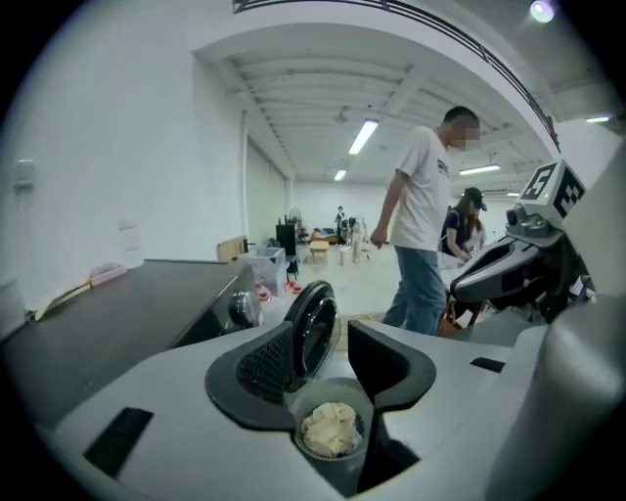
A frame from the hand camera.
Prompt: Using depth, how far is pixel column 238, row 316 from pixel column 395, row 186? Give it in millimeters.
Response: 853 millimeters

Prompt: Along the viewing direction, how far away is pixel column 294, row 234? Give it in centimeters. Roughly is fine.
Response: 295 centimeters

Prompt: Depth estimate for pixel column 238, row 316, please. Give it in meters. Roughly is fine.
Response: 0.24 meters

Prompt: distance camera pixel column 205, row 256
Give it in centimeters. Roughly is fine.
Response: 113 centimeters

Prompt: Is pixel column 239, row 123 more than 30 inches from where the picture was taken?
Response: yes

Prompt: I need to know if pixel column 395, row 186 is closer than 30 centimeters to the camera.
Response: no

